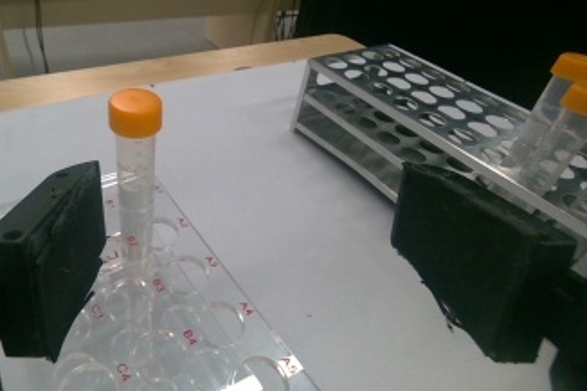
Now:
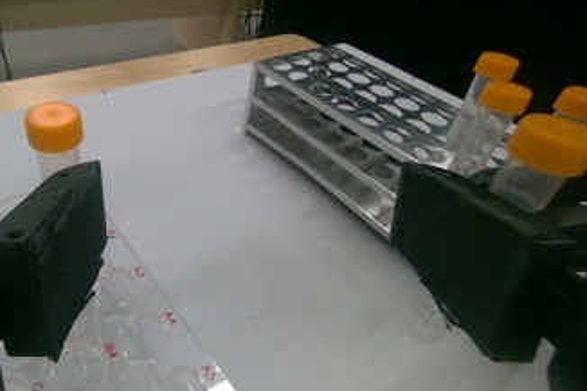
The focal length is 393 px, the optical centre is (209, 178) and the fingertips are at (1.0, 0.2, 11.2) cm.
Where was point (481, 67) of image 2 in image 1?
[559, 68]
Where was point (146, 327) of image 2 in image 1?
[221, 316]
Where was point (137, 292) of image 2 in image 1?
[210, 281]
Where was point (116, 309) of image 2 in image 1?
[190, 296]
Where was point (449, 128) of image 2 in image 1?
[517, 132]
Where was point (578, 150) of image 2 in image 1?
out of view
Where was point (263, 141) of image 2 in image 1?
[313, 139]
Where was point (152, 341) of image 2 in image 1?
[226, 330]
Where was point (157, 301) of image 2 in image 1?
[231, 292]
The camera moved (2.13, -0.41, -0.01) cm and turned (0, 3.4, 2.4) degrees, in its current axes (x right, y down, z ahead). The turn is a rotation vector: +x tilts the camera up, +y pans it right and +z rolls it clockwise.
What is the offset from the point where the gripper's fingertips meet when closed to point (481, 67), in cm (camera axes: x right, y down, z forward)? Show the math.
Same point in image 1: (559, 68)
Lens distortion: small
Corrected for the turn = (559, 68) rotated by (0, -3.4, -2.4) degrees = (515, 60)
Shift in x = 515 - 481 = 34 px
Pixels from centre = 515 - 209 = 306 px
Depth = (focal length * move right - pixels from centre * move ahead) / shift = (393 * 2.13 - 306 * (-0.01)) / 34 = (837.09 - (-3.06)) / 34 = 840.15 / 34 = 24.7 cm
Right of the camera: about 17.4 cm
Down from the camera: about -7.1 cm
From the fingertips = (right, down, depth) - fingertips = (17.4, -7.1, 24.7) - (1.0, 0.2, 11.2) = (16.4, -7.3, 13.5) cm
Between the fingers? no
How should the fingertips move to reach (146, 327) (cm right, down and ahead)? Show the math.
Same point in image 1: (221, 316)
Lens distortion: small
Corrected for the turn = (221, 316) rotated by (0, -3.4, -2.4) degrees = (203, 316)
Shift in x = 203 - 146 = 57 px
Pixels from centre = 203 - 209 = -6 px
Depth = (focal length * move right - pixels from centre * move ahead) / shift = (393 * 2.13 - (-6) * (-0.01)) / 57 = (837.09 - 0.06) / 57 = 837.03 / 57 = 14.7 cm
Right of the camera = (x - centre x) * depth / focal length = (146 - 209) * 14.7 / 393 = -2.4 cm
Down from the camera = (y - centre y) * depth / focal length = (327 - 178) * 14.7 / 393 = 5.6 cm
From the fingertips = (right, down, depth) - fingertips = (-2.4, 5.6, 14.7) - (1.0, 0.2, 11.2) = (-3.4, 5.4, 3.5) cm
Between the fingers? no
